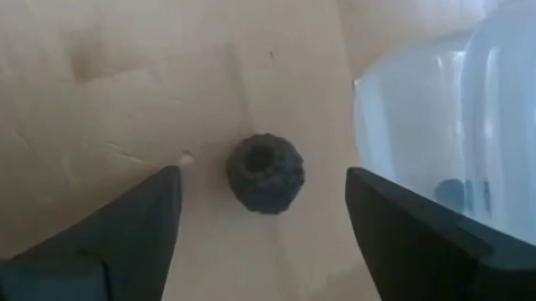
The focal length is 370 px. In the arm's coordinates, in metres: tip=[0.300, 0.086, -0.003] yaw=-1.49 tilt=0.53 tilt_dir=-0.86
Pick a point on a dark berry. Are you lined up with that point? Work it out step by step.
Dark berry: at (265, 173)
Spot straight below the gripper: (271, 186)
Gap right in the image ≈ -0.001 m
Gap up in the image ≈ 0.004 m
Image right, in the arm's axes = (cos(yaw), sin(yaw)) = (cos(-1.49), sin(-1.49)) = (0.081, -0.997)
Image up, in the arm's axes = (-sin(yaw), cos(yaw)) = (0.997, 0.081)
Move = gap right × image right + gap up × image up = -0.001 × (0.081, -0.997) + 0.004 × (0.997, 0.081) = (0.004, 0.001) m
Target = tip + move = (0.300, 0.086) + (0.004, 0.001) = (0.304, 0.087) m
Distance to move = √(0.004² + 0.001²) = 0.004 m
Lined up (within 0.02 m)? 0.004 < 0.02, so yes
